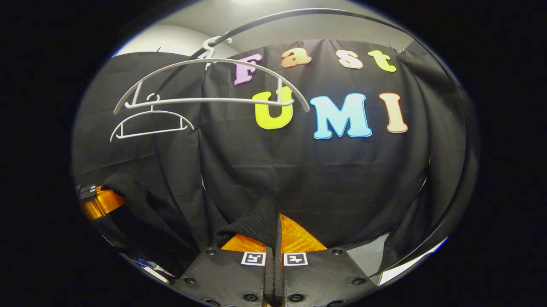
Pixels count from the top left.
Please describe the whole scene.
Black cloth hangs around the work area, with colourful letters spelling "Fast UMI" on it. White hangers are in front of the cloth, and a gripper with orange fingers and black-and-white square markers is at the bottom. Another orange and black device is at the left edge.

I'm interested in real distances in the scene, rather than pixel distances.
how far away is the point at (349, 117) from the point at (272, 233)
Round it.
75 cm

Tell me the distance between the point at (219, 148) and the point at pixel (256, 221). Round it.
85 cm

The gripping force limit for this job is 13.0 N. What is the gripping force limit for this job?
The gripping force limit is 13.0 N.

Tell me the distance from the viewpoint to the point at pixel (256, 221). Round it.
11 cm

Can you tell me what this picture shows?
A fisheye view from a gripper with orange fingers shows white hangers in front of a black cloth backdrop with colourful letters on it.

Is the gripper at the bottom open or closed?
Closed, or nearly so

